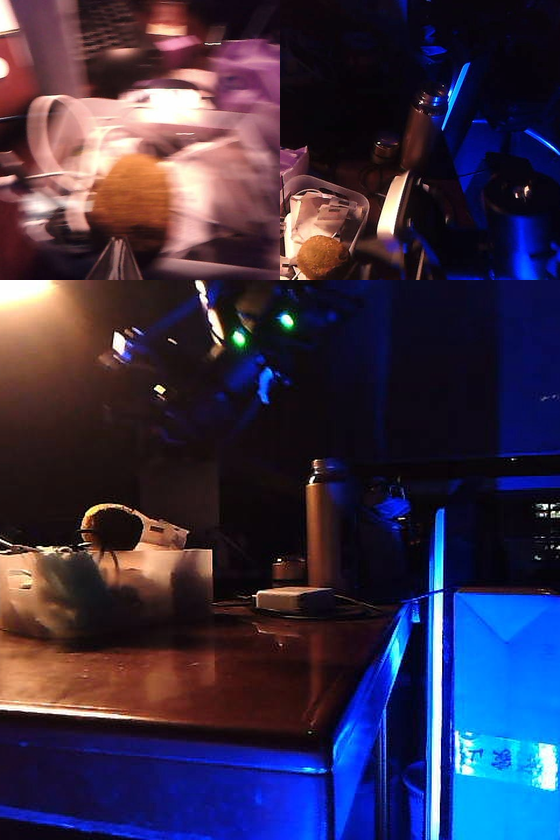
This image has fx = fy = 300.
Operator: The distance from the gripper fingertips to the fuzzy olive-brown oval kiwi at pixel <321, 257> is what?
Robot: 0.330 metres
